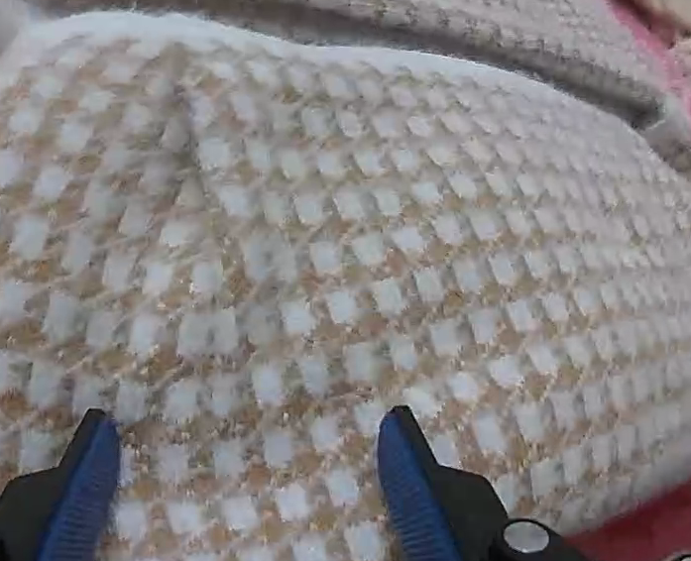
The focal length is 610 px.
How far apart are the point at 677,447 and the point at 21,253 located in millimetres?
189

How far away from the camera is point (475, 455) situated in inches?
5.09

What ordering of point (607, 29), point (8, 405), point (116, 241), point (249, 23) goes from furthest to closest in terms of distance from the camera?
point (607, 29), point (249, 23), point (116, 241), point (8, 405)

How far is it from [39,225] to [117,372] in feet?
0.120

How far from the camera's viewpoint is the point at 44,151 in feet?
0.415

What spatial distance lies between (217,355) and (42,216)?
4.8 centimetres

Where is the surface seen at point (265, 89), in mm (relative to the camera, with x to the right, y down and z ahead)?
(-21, -52, 160)

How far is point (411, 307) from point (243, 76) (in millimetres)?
77

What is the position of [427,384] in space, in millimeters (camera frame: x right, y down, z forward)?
(19, 23, 136)

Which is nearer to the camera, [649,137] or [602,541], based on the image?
[602,541]

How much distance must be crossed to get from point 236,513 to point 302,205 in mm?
74

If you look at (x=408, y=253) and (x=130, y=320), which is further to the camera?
(x=408, y=253)

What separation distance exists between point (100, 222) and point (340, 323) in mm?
57

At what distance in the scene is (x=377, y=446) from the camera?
124 millimetres

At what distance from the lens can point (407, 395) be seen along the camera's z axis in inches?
5.25

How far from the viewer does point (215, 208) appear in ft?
0.445

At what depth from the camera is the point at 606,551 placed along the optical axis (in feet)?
0.610

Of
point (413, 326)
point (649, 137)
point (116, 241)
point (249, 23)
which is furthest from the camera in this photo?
point (649, 137)

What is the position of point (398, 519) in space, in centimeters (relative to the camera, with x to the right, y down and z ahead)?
(1.1, 4.4, 10.7)

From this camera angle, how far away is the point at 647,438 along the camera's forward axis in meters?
0.156

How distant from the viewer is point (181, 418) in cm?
11.2

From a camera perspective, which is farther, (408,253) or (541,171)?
(541,171)

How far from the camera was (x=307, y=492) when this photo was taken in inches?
4.48
